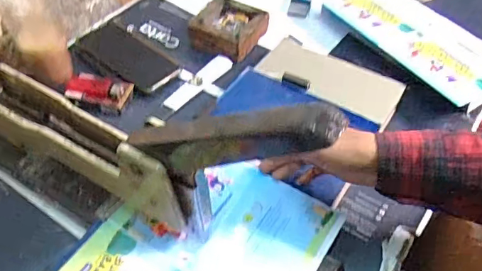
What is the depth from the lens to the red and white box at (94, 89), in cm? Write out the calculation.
Edge pixels: (65, 83), (129, 98)
Physical size across the line of sight ≈ 9.4 cm
Size in pixels = sqrt((129 - 65)^2 + (98 - 83)^2) = 66 px
Focal length ≈ 450 px
Distance = focal length * physical size / size in pixels = 450 * 9.4 / 66 = 64.1 cm
